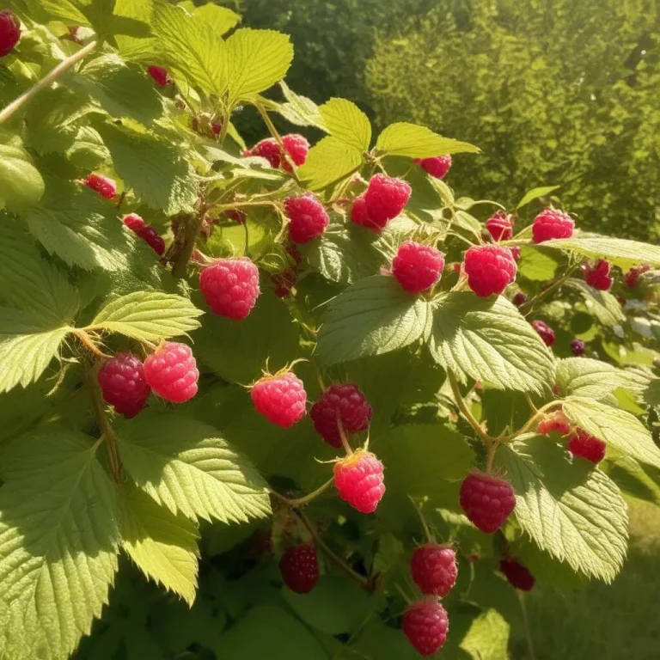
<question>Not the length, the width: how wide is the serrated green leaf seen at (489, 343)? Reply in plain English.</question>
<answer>Close to 3.2 centimetres.</answer>
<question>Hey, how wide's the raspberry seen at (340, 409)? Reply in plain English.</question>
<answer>I'd put it at 1.9 centimetres.</answer>
